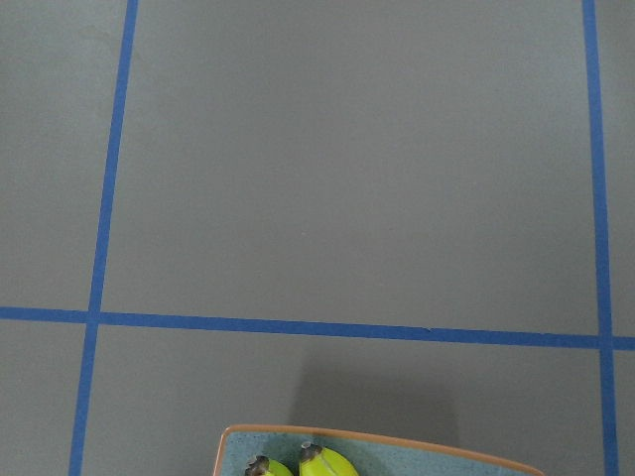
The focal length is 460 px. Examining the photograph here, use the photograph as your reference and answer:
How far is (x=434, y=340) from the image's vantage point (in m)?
0.360

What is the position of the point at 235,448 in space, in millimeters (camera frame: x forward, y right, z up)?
(295, -52, -134)

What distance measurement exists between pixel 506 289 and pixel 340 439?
0.572 feet

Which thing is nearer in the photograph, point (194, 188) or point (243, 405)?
point (243, 405)

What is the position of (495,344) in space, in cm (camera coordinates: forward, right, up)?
(35.7, 13.8, -8.1)

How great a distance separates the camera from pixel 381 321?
36.5cm

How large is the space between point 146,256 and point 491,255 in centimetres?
28.2

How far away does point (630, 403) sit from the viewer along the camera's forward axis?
0.345 meters

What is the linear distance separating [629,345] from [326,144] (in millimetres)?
285

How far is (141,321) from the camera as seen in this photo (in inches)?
14.85

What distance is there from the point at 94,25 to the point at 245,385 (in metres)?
0.349

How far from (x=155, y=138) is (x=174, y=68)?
2.58 inches

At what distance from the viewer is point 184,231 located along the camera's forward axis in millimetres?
386

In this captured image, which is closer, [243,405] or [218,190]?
[243,405]

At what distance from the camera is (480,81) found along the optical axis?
1.276ft

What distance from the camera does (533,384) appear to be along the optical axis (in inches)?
13.83

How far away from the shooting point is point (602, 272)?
0.360 m

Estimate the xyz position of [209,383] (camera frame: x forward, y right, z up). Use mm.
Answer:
(366, -86, -114)

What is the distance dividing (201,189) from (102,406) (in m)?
0.192

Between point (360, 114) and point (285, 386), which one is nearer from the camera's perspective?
point (285, 386)

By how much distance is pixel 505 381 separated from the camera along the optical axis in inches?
13.89
